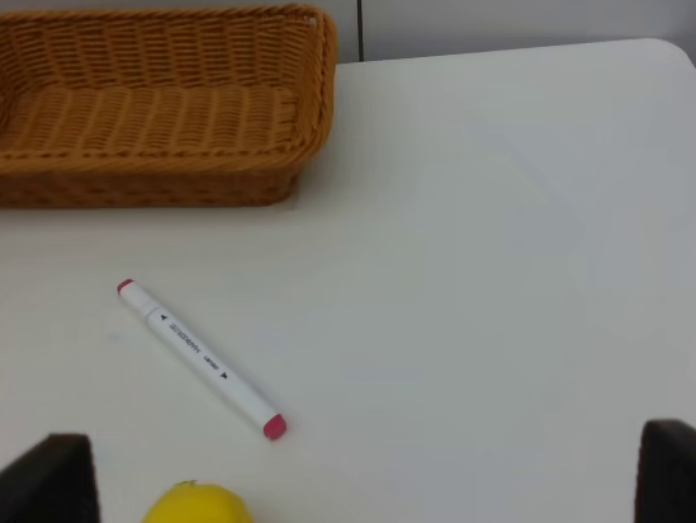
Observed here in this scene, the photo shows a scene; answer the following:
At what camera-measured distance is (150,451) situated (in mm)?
417

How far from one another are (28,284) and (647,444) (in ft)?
1.513

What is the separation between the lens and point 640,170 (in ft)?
1.798

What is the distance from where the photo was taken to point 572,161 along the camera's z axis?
0.557m

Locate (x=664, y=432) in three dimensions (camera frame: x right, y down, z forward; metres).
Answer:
(0.045, 0.024, 0.110)

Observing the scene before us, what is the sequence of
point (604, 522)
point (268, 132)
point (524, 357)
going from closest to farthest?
point (604, 522) < point (524, 357) < point (268, 132)

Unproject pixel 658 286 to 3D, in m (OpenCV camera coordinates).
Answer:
(0.192, 0.015, 0.477)

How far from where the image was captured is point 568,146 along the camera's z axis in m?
0.569

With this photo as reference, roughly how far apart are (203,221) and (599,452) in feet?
0.968

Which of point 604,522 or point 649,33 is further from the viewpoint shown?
point 649,33

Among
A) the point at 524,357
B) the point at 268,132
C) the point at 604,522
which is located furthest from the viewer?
the point at 268,132

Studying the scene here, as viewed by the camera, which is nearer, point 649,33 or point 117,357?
point 117,357

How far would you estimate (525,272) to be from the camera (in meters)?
0.489

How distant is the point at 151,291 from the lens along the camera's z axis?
19.40 inches

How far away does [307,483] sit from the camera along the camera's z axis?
1.313 feet

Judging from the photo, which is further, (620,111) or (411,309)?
(620,111)

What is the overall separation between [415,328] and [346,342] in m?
0.043

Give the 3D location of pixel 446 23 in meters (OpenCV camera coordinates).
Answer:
(0.084, -0.203, 0.661)

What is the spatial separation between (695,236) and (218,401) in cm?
32.2

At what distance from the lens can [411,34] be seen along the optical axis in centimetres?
66.9

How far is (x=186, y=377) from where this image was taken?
1.466ft

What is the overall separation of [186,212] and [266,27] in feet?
0.546

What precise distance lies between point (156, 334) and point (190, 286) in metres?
0.041
